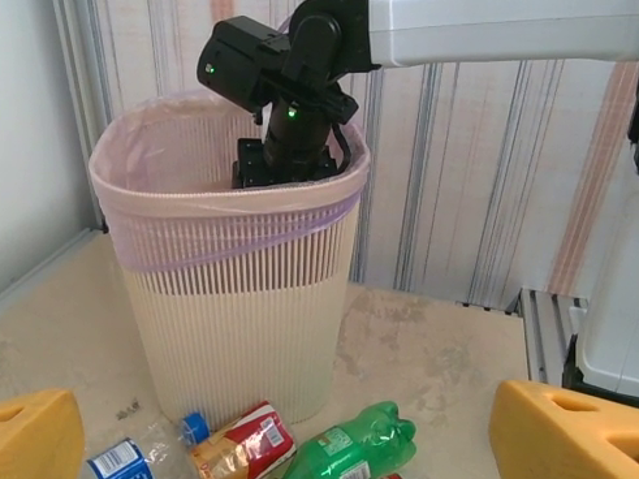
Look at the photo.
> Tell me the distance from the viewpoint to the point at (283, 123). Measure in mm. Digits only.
431
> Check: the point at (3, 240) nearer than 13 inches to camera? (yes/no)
no
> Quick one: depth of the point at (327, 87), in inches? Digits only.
15.8
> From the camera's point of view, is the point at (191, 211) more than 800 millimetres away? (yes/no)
no
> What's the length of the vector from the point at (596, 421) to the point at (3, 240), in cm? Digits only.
89.4
